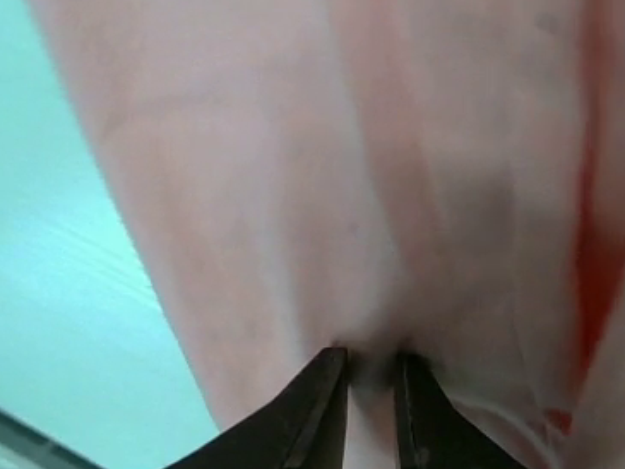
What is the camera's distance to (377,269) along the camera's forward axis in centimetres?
13.5

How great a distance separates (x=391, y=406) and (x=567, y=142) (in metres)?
0.077

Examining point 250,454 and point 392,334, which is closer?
point 250,454

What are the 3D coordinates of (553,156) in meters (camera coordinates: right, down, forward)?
(0.039, -0.013, 0.105)

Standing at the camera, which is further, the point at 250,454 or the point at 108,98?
the point at 108,98

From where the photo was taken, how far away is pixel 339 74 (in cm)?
11.9

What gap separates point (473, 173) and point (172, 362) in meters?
0.122

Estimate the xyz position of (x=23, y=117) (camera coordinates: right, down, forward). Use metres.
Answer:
(-0.067, -0.027, 0.169)

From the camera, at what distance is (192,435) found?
223mm

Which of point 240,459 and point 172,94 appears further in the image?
point 172,94

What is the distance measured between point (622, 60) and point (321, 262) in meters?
0.073

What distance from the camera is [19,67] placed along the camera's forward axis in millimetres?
159

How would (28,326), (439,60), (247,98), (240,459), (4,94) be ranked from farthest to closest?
(28,326) > (4,94) > (247,98) > (439,60) > (240,459)

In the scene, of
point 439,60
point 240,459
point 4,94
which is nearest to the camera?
point 240,459

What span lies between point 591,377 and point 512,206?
4.0cm

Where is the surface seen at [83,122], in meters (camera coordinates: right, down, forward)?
(-0.050, -0.025, 0.159)

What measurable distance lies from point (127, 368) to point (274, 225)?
0.322ft

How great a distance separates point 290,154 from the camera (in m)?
0.134

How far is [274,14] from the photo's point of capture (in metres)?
0.121

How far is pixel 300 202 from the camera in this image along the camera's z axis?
0.138 meters

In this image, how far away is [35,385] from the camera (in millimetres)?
265

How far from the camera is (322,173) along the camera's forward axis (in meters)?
0.131

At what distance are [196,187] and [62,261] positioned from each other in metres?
0.067
